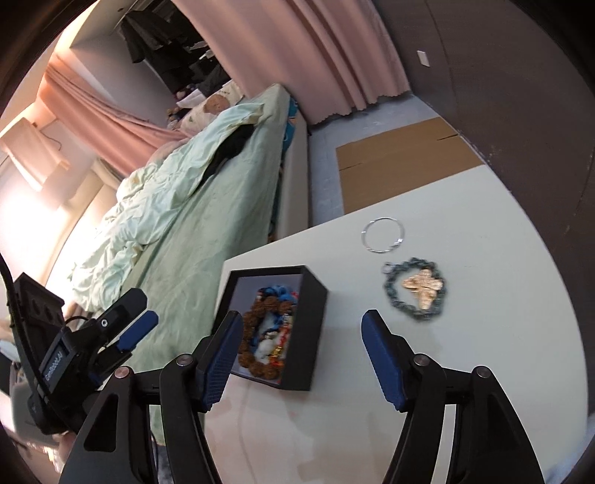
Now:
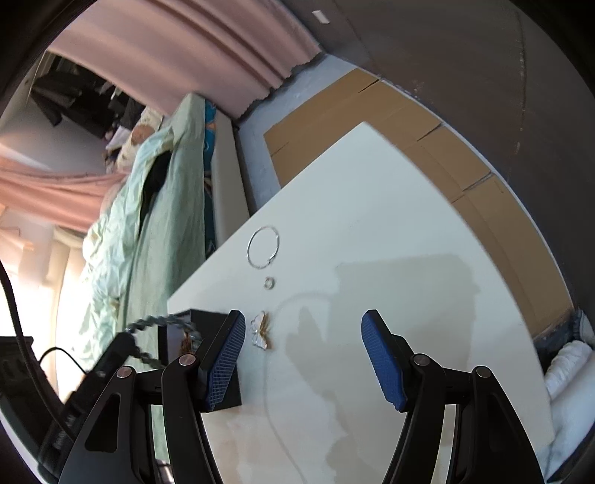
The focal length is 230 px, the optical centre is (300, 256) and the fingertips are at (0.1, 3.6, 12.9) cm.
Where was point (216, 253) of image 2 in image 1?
[307, 230]
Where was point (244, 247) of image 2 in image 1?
[359, 230]
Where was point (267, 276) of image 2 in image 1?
[386, 262]
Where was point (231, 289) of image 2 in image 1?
[334, 265]
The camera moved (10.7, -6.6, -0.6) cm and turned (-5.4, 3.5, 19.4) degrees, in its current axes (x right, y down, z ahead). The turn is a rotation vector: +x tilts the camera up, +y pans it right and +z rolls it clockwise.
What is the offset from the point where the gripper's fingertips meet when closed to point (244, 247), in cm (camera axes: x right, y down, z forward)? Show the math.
In image 1: (359, 230)
Lens distortion: small
With the camera's turn undone = (359, 230) rotated by (5.4, -3.5, -19.4) degrees = (330, 193)
Disparity in x = 330 − 244 = 86 px
Pixels from centre = 330 − 300 = 30 px
Depth = (focal length × move right − pixels from centre × move ahead) ÷ disparity = (230 × 10.7 − 30 × (-0.6)) ÷ 86 = (2461 − (-18)) ÷ 86 = 2479 ÷ 86 = 28.8 cm
Right of the camera ≈ -7.2 cm
Down from the camera ≈ -1.1 cm
Offset = (right, down, depth) − fingertips = (-7.2, -1.1, 28.8) − (0.1, 3.6, 12.9) = (-7.3, -4.7, 15.9) cm
Would closing now pinch that exact spot? no
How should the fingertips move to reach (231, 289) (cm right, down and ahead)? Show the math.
In image 1: (334, 265)
Lens distortion: small
With the camera's turn undone = (334, 265) rotated by (5.4, -3.5, -19.4) degrees = (318, 234)
Disparity in x = 318 − 231 = 87 px
Pixels from centre = 318 − 300 = 18 px
Depth = (focal length × move right − pixels from centre × move ahead) ÷ disparity = (230 × 10.7 − 18 × (-0.6)) ÷ 87 = (2461 − (-10.8)) ÷ 87 = 2471.8 ÷ 87 = 28.4 cm
Right of the camera ≈ -8.9 cm
Down from the camera ≈ 4.2 cm
Offset = (right, down, depth) − fingertips = (-8.9, 4.2, 28.4) − (0.1, 3.6, 12.9) = (-9.0, 0.6, 15.5) cm
Would closing now pinch that exact spot? no
